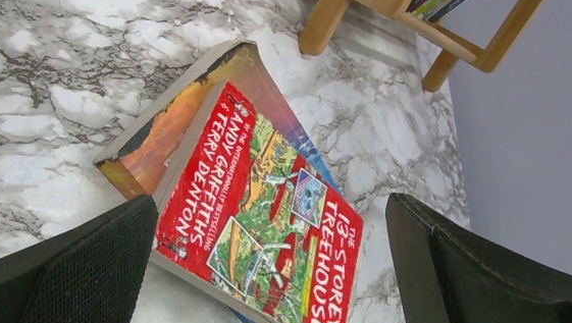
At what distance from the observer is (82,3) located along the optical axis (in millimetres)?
280

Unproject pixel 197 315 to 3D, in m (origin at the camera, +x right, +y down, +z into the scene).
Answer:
(-0.062, 0.108, 0.313)

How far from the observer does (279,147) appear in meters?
0.341

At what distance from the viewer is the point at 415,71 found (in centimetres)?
71.6

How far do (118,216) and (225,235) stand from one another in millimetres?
172

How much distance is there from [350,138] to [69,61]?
32.5 centimetres

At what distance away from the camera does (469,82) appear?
2.840 ft

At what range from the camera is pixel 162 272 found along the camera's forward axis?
0.974 feet

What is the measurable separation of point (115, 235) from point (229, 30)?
0.302 metres

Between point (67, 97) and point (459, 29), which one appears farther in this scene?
point (459, 29)

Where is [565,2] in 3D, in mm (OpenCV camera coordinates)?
(499, -284, 768)

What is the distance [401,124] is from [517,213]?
0.336 metres

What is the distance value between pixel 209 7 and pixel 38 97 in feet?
0.555

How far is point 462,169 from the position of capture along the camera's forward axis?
2.829ft

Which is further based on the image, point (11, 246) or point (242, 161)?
point (242, 161)

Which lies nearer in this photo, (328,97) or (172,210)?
(172,210)

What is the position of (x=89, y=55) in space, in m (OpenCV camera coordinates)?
(-0.125, -0.067, 0.279)

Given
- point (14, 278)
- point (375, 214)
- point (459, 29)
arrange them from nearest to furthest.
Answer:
1. point (14, 278)
2. point (375, 214)
3. point (459, 29)

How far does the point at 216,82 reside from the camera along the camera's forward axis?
31.5cm

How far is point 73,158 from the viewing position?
0.262m

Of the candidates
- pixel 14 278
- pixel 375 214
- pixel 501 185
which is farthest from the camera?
pixel 501 185

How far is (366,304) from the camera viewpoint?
1.604 ft

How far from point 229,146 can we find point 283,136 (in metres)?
0.075
